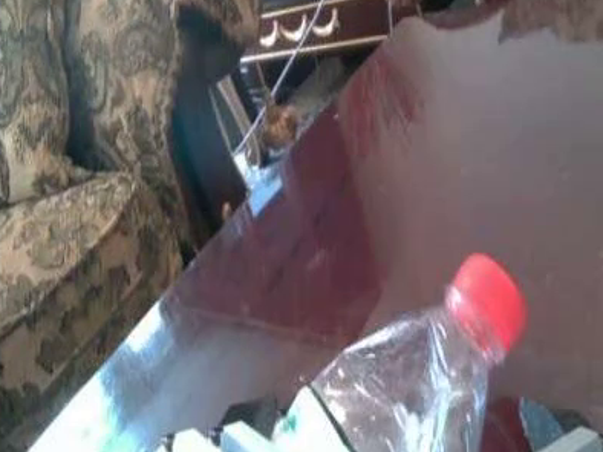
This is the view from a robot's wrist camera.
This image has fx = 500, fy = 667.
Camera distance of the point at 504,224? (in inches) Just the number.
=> 11.7
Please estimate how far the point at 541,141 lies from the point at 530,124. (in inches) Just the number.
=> 1.1
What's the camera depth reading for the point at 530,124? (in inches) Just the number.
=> 14.5
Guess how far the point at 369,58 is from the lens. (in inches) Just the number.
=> 24.2
